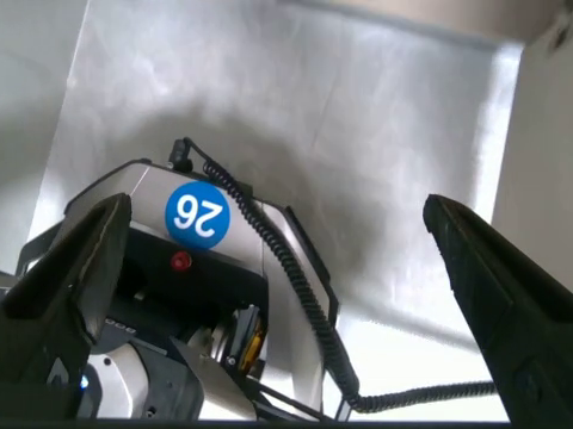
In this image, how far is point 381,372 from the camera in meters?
0.77

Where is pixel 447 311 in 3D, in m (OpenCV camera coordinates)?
(0.295, 0.181, 0.747)

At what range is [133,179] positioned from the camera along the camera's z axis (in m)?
0.55

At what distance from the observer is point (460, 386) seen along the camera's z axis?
0.74 meters

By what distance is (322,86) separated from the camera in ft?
2.49

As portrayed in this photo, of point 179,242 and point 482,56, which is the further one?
point 482,56

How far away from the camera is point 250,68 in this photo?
30.53 inches

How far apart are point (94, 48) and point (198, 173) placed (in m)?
0.47

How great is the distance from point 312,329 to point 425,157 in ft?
1.32

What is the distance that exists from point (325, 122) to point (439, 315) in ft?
1.39

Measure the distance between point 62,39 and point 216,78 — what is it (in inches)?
13.51

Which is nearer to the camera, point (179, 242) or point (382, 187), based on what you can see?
point (179, 242)

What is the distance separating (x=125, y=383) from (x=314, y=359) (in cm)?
24.5

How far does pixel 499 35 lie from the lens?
0.71 m

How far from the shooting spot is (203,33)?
2.573ft

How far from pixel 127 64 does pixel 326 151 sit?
0.47 metres

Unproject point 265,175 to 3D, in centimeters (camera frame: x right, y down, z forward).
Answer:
(-4.4, -7.8, 78.3)

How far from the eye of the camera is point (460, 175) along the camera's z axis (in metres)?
0.73

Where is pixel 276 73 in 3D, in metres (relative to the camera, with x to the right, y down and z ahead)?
(-0.022, -0.280, 0.769)

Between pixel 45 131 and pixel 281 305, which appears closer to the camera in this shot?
pixel 281 305

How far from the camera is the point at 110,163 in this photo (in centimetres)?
83.0
